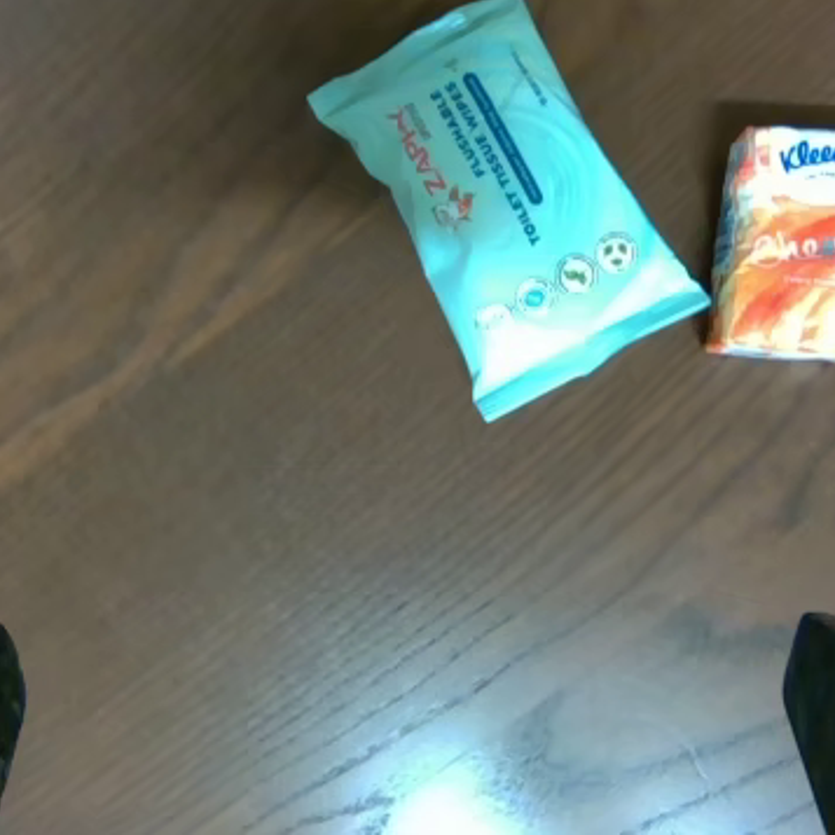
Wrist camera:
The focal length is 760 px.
Input: how far left right up down to get on the teal wipes pack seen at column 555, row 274
Report lengths in cm.
Output: right: 5.3 cm, up: 0.8 cm
Input: the depth at the packet seen at column 822, row 183, in cm?
Output: 23.9 cm
Input: The teal wipes pack — how far ahead of the fingertips along the approach axis, in cm?
Output: 17.6 cm
Input: Per the end effector's camera, does it need to go up or down to point at the packet seen at column 822, row 183?
Output: up
Input: Quick one: lateral offset from the jaws to the packet seen at column 822, row 183, in cm?
Output: right: 13.5 cm
